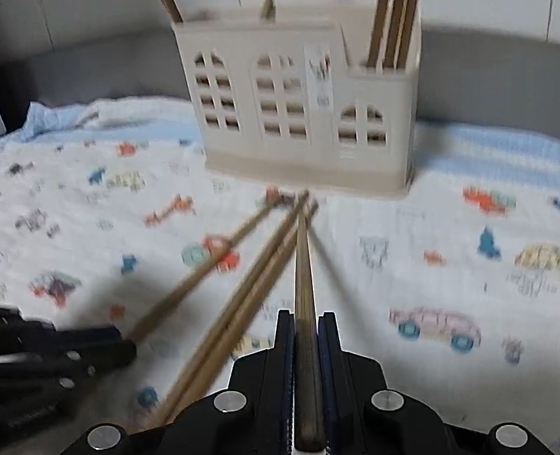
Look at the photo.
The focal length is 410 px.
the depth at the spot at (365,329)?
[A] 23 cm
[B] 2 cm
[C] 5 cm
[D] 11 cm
A
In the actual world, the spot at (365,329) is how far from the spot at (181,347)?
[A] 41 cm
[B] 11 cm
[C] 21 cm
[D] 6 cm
B
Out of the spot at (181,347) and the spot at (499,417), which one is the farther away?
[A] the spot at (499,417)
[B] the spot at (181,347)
B
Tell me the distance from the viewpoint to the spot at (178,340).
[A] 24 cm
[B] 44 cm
A
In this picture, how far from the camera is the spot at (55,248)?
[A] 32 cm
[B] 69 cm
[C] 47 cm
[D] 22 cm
A
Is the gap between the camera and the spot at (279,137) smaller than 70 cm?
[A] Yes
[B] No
A
